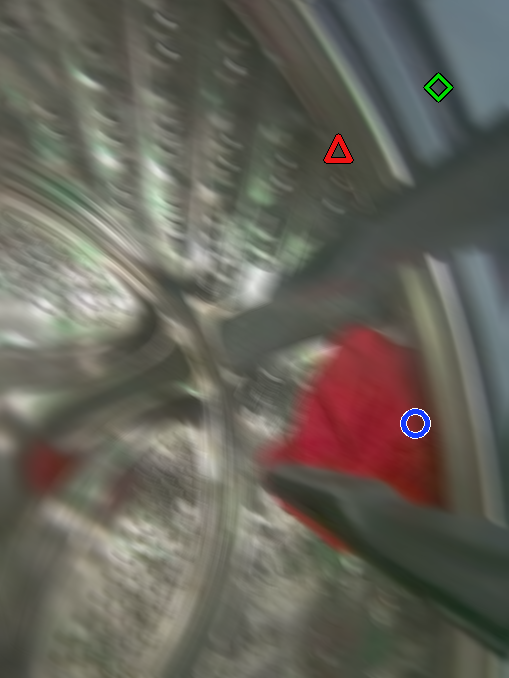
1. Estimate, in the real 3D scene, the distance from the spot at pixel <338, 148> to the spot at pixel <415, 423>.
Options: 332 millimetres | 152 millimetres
152 millimetres
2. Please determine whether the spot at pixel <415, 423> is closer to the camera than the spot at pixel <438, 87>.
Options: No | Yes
No
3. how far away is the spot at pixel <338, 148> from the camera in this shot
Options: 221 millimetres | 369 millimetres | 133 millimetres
221 millimetres
